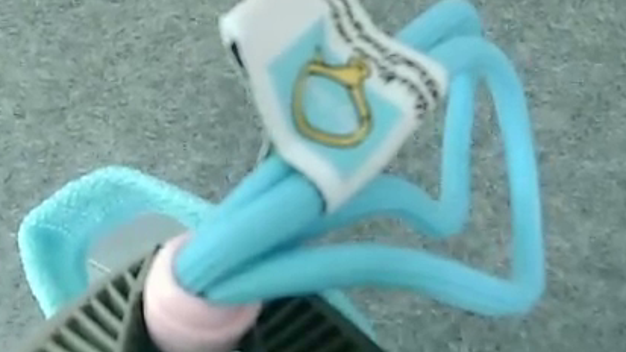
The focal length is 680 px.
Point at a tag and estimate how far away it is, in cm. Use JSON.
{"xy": [341, 93], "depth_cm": 9.6}
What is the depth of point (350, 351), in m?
0.098
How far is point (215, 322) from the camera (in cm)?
10.4
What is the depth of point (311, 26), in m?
0.094
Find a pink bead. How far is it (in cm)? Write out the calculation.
Location: (193, 331)
Opposite edges: (150, 268), (231, 351)
Apparent span = √((231 - 150)² + (351 - 268)²) = 116 px
Real span ≈ 1.8 cm
Depth = focal length × real span / apparent span = 680 × 1.8 / 116 = 10.6 cm
